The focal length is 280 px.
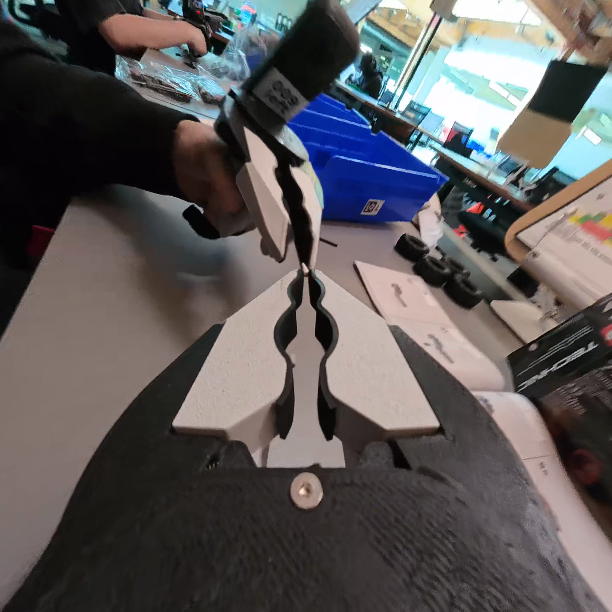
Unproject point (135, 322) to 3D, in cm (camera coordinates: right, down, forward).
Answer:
(-12.3, 1.1, 20.2)

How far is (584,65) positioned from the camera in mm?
1283

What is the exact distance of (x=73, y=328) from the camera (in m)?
0.18

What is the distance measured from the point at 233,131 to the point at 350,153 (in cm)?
51.1

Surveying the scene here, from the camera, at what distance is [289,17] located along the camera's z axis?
4186mm

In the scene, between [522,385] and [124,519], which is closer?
[124,519]

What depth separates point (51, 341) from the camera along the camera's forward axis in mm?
171

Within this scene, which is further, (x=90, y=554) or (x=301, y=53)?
(x=301, y=53)

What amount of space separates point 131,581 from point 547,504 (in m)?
0.32

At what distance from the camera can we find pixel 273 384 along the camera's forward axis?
7.5 centimetres

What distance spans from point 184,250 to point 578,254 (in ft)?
1.62

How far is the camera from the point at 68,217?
244 millimetres

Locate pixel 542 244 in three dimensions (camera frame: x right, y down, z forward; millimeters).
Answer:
(340, -89, 397)

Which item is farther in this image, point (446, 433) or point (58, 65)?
point (58, 65)

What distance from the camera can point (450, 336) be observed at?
345 millimetres

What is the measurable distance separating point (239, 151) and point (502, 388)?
0.35 metres

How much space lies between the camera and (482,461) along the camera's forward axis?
0.06 m

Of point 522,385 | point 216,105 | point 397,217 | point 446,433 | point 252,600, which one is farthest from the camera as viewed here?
point 216,105

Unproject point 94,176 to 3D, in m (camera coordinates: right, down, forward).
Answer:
(-0.198, -0.122, 0.257)

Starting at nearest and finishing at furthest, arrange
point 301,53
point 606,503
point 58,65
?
point 301,53, point 58,65, point 606,503

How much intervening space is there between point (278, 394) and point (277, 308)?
0.04 meters

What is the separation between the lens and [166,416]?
0.07m

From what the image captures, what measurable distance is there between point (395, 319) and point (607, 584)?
0.24 meters
